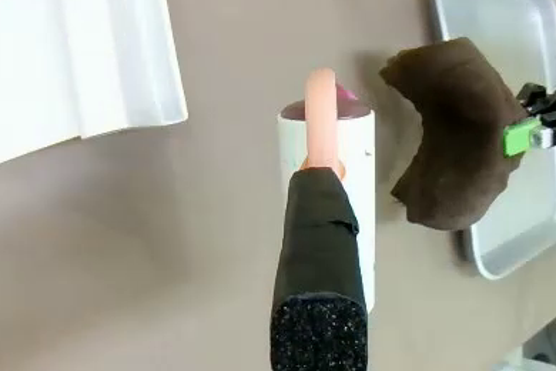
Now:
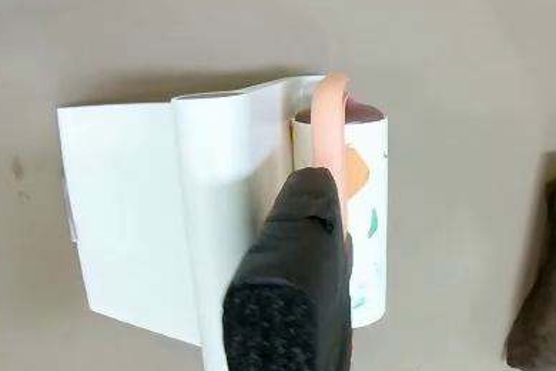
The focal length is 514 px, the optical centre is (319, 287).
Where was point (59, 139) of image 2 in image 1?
out of view
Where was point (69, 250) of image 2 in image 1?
out of view
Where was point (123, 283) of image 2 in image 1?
[17, 120]
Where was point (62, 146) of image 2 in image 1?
out of view
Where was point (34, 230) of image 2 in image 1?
out of view
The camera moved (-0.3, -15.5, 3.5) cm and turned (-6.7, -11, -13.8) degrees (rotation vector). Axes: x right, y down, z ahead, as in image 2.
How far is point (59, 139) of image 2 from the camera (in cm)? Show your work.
In image 1: out of view, so can't triangulate
Estimated depth: about 21.1 cm
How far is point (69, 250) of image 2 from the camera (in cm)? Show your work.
In image 1: out of view, so can't triangulate
Estimated depth: about 23.1 cm
